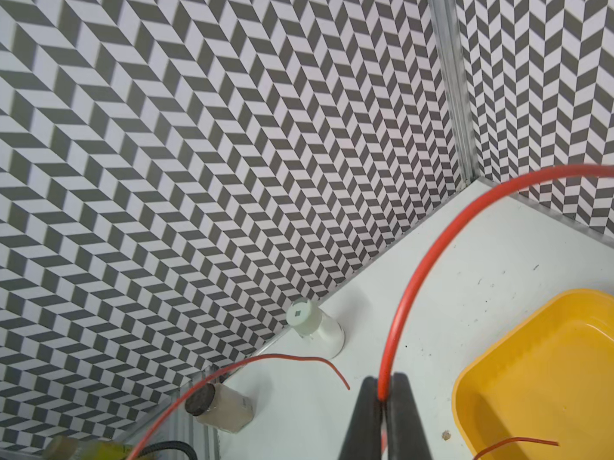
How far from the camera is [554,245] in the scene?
0.44 metres

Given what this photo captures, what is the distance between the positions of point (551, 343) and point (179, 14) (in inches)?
25.34

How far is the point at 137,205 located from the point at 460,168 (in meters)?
0.65

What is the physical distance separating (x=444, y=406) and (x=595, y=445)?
177mm

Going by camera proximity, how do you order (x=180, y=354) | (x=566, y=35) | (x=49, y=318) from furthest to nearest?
(x=180, y=354), (x=49, y=318), (x=566, y=35)

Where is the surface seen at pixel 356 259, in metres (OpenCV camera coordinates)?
(0.126, 0.067, 0.682)

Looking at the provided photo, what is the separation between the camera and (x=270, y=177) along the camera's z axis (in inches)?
21.07

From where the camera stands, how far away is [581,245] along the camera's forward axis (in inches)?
16.30

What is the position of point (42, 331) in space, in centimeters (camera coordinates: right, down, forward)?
(-40.2, 14.9, 55.9)

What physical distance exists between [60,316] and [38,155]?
0.811 ft

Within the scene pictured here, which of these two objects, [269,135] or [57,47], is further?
[269,135]

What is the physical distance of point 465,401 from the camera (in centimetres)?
34.0

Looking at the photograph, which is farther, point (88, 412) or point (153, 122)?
point (88, 412)

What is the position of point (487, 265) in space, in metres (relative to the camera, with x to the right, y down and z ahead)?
(0.345, 0.065, 0.492)

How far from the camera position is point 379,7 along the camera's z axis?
1.487 ft

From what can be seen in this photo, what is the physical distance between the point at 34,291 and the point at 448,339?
0.64 metres

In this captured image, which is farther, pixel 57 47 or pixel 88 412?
pixel 88 412

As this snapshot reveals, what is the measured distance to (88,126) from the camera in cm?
43.6

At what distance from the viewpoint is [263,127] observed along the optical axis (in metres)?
0.49

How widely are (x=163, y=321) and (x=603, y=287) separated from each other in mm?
760

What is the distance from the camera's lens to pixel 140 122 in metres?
0.45

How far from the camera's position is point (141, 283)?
22.09 inches

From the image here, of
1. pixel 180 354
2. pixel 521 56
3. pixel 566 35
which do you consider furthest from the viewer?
pixel 180 354
